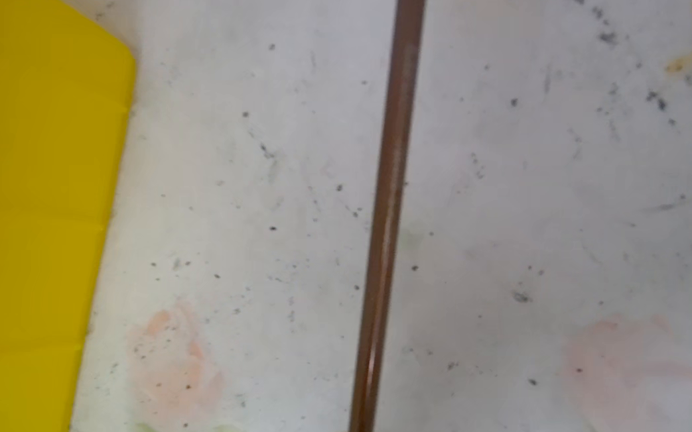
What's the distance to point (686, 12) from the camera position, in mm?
It's roughly 130 millimetres from the lens.
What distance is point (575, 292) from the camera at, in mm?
129 millimetres, roughly.
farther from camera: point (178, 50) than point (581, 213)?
yes
